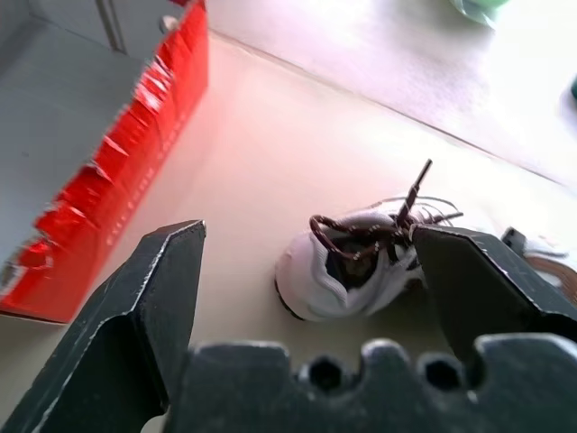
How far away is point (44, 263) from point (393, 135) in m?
0.251

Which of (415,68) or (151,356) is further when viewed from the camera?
(415,68)

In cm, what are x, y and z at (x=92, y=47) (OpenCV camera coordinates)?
(-13.7, -12.1, 25.2)

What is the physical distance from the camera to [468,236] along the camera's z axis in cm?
7.7

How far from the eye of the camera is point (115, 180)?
0.575 feet

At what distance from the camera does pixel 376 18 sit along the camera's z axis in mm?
336

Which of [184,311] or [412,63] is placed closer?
[184,311]

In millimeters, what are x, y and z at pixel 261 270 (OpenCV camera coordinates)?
(-13, 33, 222)

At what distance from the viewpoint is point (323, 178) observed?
0.260 metres

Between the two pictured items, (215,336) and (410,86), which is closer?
(215,336)

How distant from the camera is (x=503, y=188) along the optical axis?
0.290 meters

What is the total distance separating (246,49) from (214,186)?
12.8 cm

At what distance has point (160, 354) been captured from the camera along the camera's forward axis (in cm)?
6.3

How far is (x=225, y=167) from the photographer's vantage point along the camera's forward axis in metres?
0.248

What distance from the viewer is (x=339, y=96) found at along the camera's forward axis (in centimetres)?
29.2

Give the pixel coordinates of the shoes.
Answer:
(356,262)

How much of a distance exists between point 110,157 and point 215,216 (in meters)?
0.080

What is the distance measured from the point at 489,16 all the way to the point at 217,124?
0.297 m
